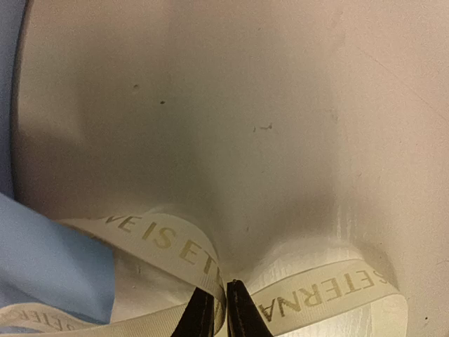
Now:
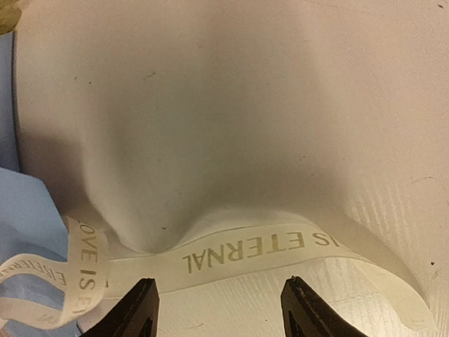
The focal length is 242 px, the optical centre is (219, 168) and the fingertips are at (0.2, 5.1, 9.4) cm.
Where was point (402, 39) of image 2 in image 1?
out of view
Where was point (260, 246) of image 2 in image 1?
[337, 287]
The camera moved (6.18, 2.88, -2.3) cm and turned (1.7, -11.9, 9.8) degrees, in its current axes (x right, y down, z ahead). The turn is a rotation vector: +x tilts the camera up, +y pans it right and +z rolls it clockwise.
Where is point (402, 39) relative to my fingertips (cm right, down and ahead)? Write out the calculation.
In image 1: out of view, so can't triangulate
Depth by eye ≈ 7.5 cm
Right of the camera ≈ 8.1 cm
Down from the camera ≈ -5.7 cm
Offset = (right, down, depth) - fingertips = (8.1, -5.7, 7.5) - (0.2, 5.1, 9.4) = (7.9, -10.8, -1.9) cm
Between the fingers? no
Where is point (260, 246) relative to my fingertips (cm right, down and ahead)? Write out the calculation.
In image 1: (337, 287)
Lens distortion: too large to triangulate
Depth by eye ≈ 11.2 cm
Right of the camera = (x - centre x) · depth / focal length = (260 - 219) · 11.2 / 242 = 1.9 cm
Down from the camera = (y - centre y) · depth / focal length = (246 - 168) · 11.2 / 242 = 3.6 cm
Offset = (right, down, depth) - fingertips = (1.9, 3.6, 11.2) - (0.2, 5.1, 9.4) = (1.7, -1.5, 1.8) cm
Between the fingers? no
